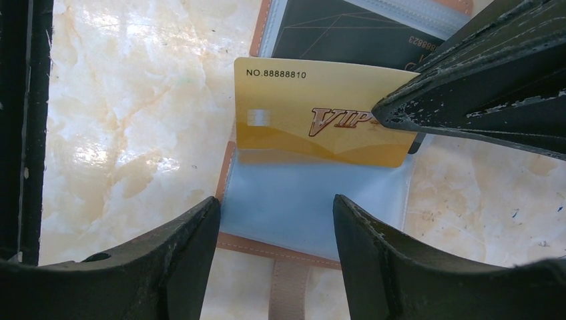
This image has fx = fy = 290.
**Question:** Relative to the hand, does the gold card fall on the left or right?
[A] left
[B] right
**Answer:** B

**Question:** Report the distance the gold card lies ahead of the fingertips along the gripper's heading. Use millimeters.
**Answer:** 18 millimetres

